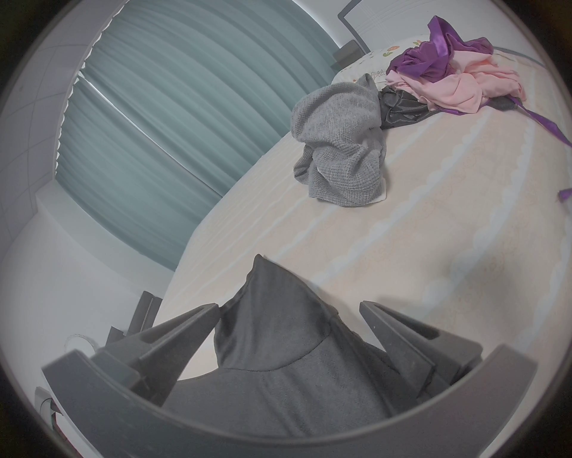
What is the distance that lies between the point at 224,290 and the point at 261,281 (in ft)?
0.403

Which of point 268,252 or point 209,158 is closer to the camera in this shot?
point 268,252

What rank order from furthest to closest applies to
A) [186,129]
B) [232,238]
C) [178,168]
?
1. [178,168]
2. [186,129]
3. [232,238]

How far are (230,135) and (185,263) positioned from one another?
3.485ft

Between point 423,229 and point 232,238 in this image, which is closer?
point 423,229

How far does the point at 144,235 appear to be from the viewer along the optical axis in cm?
162.5

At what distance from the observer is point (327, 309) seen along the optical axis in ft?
0.380

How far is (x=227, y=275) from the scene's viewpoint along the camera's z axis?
0.302 metres

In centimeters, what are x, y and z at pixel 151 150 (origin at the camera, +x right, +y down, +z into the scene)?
(-127.4, -75.0, 107.4)

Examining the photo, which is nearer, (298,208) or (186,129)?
(298,208)

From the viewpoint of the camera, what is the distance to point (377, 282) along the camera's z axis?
4.45 inches

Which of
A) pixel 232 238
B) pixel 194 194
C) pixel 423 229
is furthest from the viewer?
pixel 194 194

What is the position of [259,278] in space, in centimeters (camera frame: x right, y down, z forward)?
(-3.6, 6.9, 20.8)

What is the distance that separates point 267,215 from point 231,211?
334 mm

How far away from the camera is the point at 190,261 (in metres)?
0.668

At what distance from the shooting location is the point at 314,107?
0.653ft

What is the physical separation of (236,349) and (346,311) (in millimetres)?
138

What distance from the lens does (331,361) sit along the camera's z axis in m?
0.092

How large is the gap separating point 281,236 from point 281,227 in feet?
0.065

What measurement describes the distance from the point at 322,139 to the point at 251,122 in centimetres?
126.5

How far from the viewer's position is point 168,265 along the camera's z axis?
80.40 inches

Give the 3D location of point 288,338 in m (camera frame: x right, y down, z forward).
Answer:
(0.003, 0.096, 0.119)

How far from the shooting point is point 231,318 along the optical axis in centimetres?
19.6
